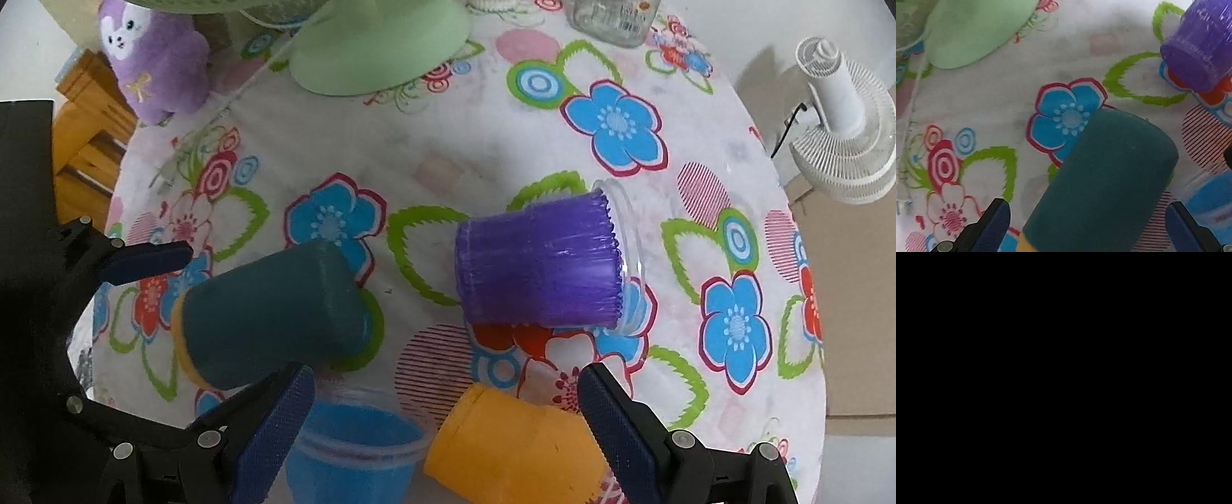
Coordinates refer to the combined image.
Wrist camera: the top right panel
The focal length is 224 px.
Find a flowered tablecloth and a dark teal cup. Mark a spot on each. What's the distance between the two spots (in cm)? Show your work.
Flowered tablecloth: pixel (1112, 7), depth: about 20.8 cm
Dark teal cup: pixel (1101, 196), depth: about 11.8 cm
Gap across the image: about 17.4 cm
Depth gap = 20.8 - 11.8 = 9.0 cm
Straight-line distance = sqrt(gap across the image^2 + depth gap^2) = sqrt(17.4^2 + 9.0^2) = 19.6 cm
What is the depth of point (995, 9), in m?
0.21
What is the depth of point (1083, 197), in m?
0.12
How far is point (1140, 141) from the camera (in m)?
0.13
